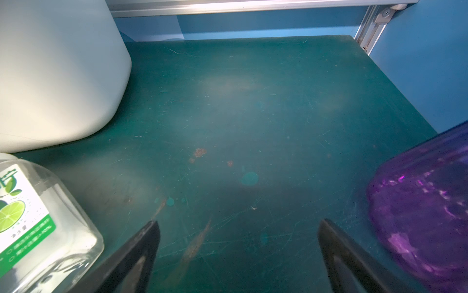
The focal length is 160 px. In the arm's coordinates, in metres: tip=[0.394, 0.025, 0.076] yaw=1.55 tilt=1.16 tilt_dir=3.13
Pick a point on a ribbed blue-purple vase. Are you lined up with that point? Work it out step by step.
Ribbed blue-purple vase: pixel (418, 186)
Going straight down, the gripper lands at: (236, 247)
Gap right in the image ≈ 0.122 m
Gap up in the image ≈ 0.023 m
Image right, in the arm's axes = (cos(yaw), sin(yaw)) = (cos(1.55), sin(1.55)) = (0.021, 1.000)
Image up, in the arm's axes = (-sin(yaw), cos(yaw)) = (-1.000, 0.021)
Move = gap right * image right + gap up * image up = 0.122 * (0.021, 1.000) + 0.023 * (-1.000, 0.021) = (-0.020, 0.122) m
Goal = tip + move = (0.394, 0.025) + (-0.020, 0.122) = (0.374, 0.147) m
Length of the move = sqrt((-0.020)^2 + 0.122^2) = 0.124 m
Lined up (within 0.02 m)? 0.124 >= 0.02, so no
